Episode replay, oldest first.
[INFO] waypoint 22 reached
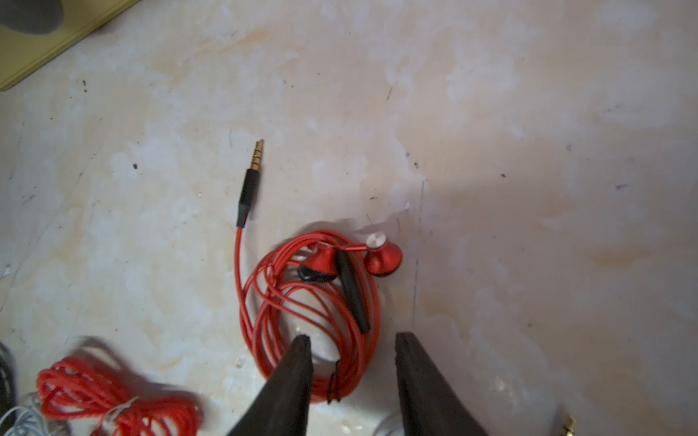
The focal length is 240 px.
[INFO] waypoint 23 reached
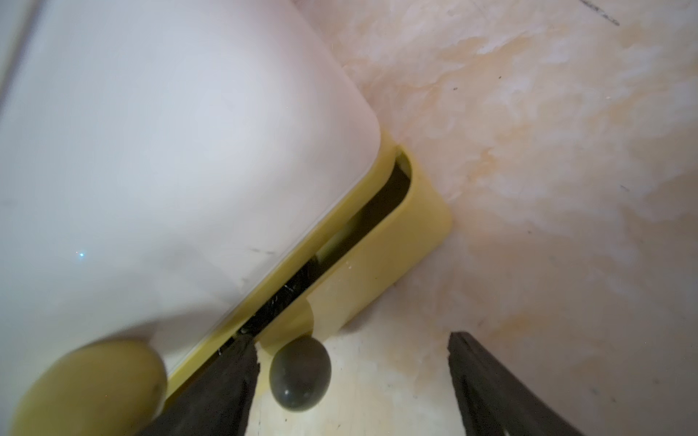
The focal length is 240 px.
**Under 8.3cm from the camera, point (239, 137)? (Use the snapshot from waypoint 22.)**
no

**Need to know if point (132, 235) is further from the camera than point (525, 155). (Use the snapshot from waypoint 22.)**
yes

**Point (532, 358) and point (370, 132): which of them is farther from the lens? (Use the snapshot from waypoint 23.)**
Probably point (532, 358).

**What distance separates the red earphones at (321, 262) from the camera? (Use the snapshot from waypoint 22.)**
Estimated at 10.0cm.

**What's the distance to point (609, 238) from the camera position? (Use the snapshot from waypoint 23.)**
It's about 9.7cm away.

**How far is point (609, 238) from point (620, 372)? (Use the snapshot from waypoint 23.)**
I'd say 4.6cm.

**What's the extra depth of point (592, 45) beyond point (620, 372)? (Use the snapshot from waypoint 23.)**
It's 2.7cm deeper.

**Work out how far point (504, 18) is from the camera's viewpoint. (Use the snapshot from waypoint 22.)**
I'd say 10.2cm.

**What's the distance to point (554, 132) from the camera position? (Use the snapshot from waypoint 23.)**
Around 11.5cm.

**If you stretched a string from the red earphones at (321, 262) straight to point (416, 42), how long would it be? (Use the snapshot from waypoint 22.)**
About 10.0cm, straight-line.

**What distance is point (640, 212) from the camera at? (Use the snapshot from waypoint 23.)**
9.4cm, roughly.

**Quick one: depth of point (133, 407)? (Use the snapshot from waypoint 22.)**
Maybe 12.0cm.

